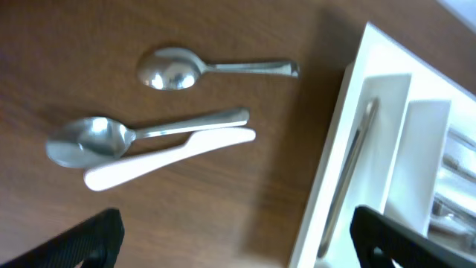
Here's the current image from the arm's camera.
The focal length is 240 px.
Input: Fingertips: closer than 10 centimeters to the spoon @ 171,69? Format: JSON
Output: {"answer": false}
